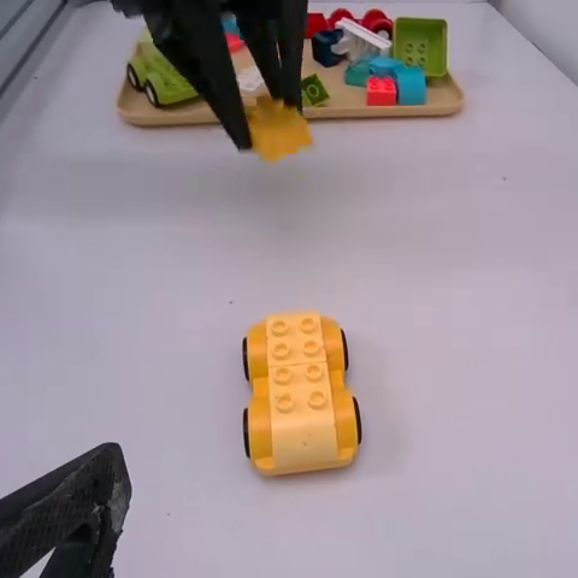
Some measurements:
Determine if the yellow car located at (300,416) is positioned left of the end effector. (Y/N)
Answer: Y
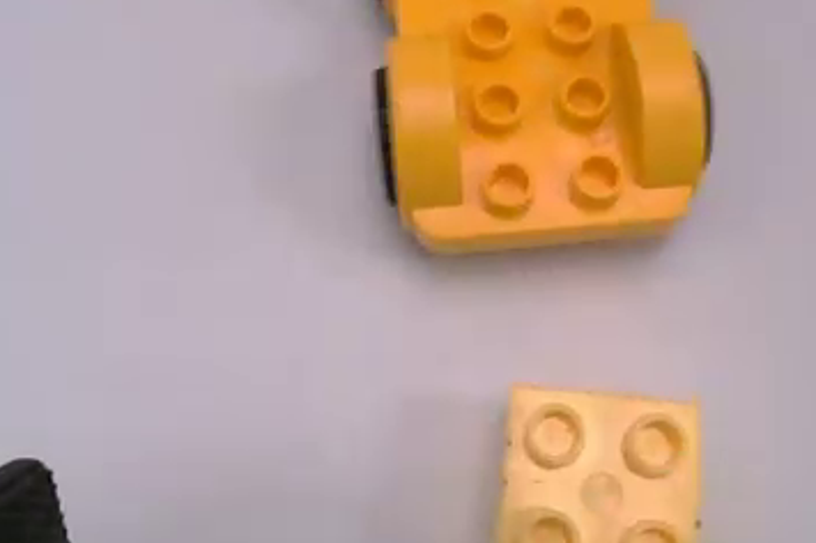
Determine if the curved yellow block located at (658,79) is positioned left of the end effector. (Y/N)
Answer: N
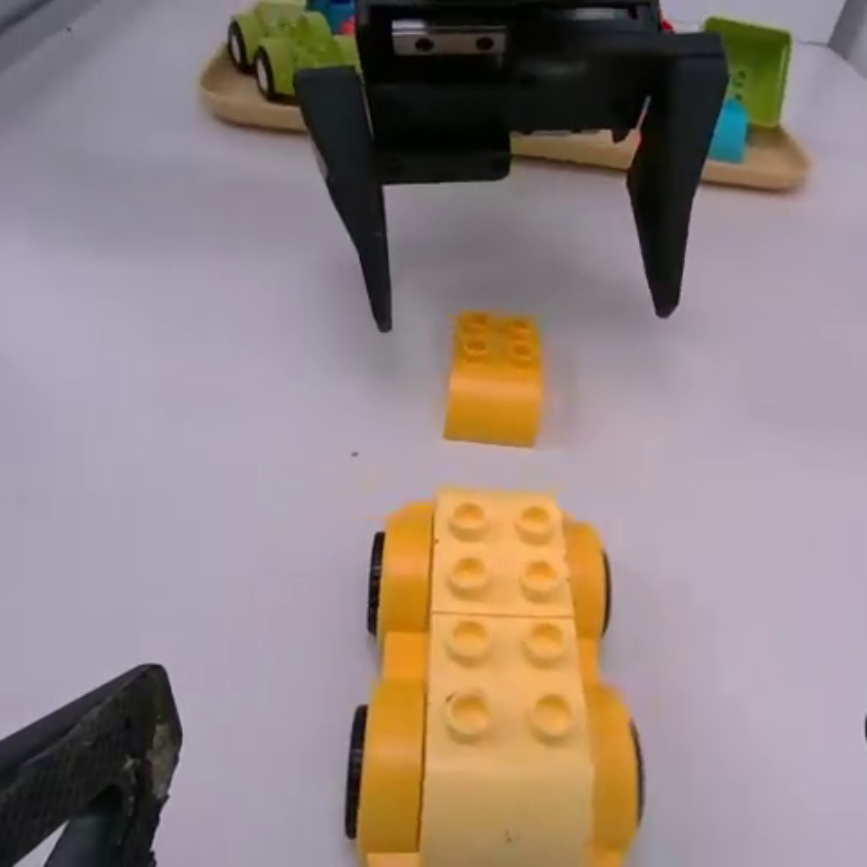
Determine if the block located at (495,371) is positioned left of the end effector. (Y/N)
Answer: Y
